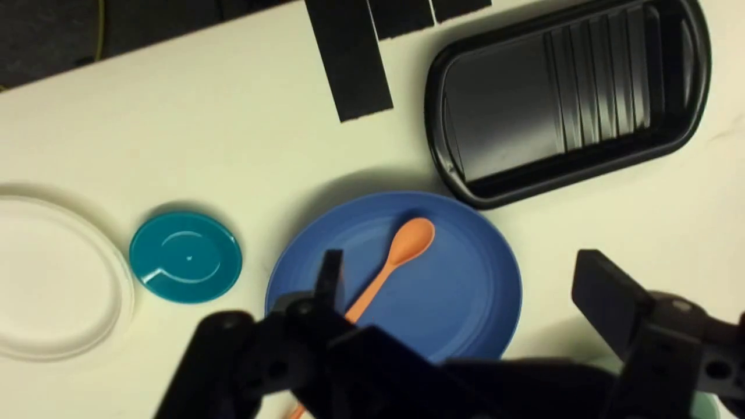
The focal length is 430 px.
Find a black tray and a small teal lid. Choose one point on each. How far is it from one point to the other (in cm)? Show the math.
Black tray: pixel (500, 110), depth ≈ 39.7 cm
Small teal lid: pixel (186, 256), depth ≈ 40.2 cm
Difference in the image plane ≈ 32.4 cm
Depth difference = 40.2 - 39.7 = 0.5 cm
Distance = √(difference in the image plane² + depth difference²) = √(32.4² + 0.5²) = 32.4 cm
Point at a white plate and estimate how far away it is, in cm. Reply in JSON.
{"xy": [53, 279], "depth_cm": 40.1}
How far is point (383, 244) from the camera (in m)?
0.42
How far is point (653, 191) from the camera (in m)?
0.45
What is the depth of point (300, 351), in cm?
11.2
